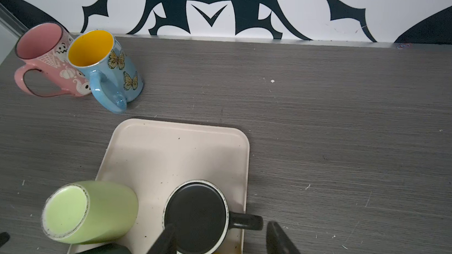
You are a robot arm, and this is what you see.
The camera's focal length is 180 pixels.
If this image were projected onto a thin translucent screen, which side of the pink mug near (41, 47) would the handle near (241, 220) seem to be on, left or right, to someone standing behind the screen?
left

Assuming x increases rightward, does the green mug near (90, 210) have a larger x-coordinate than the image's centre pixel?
no

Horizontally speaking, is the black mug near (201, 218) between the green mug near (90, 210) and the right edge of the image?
yes

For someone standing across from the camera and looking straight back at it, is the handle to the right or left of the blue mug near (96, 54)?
left

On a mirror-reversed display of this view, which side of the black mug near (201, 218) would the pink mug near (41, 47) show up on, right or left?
right

